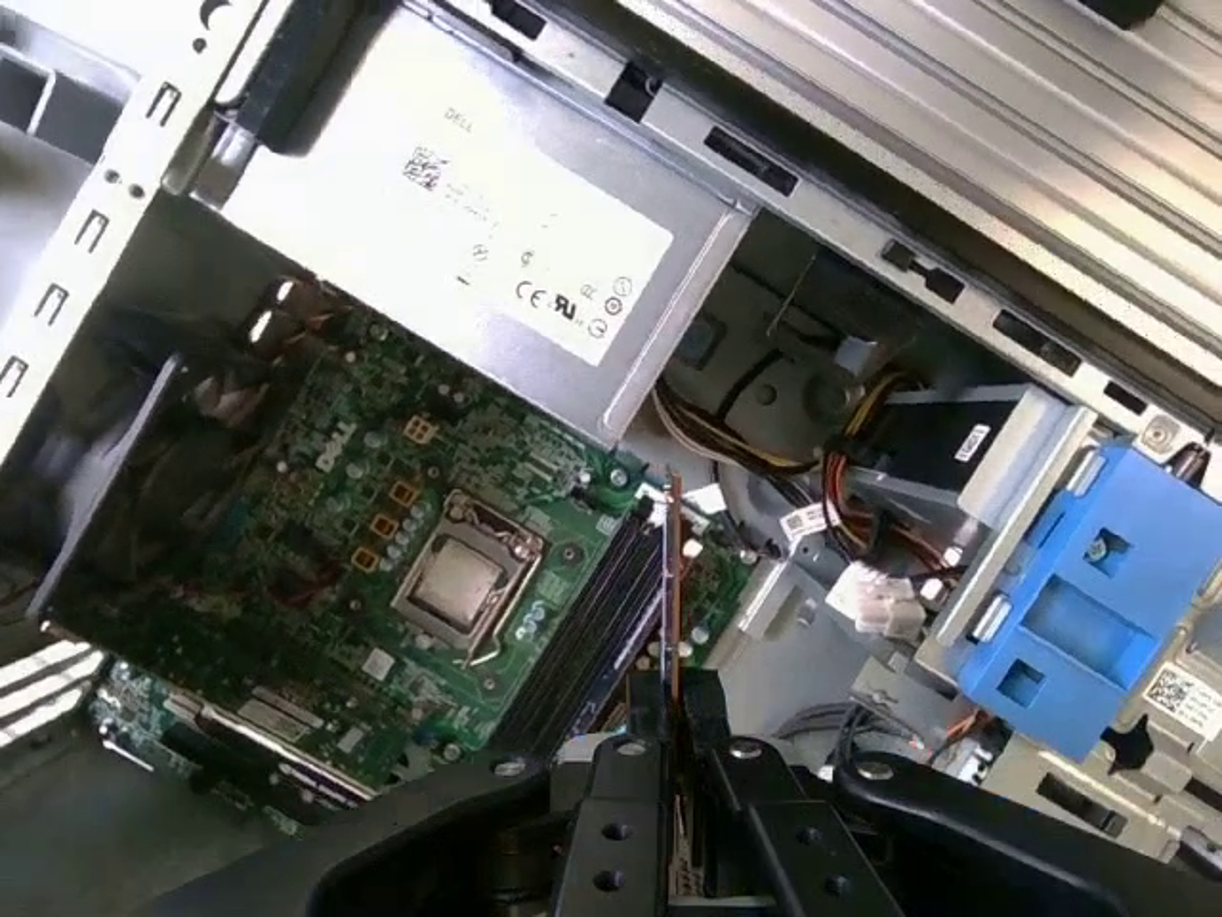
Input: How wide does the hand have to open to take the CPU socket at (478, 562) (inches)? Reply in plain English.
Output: The true width of the CPU socket at (478, 562) is 1.9 inches.
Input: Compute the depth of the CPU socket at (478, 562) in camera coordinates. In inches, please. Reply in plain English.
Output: Relative to the camera, the CPU socket at (478, 562) sits at a depth of 14.2 inches.
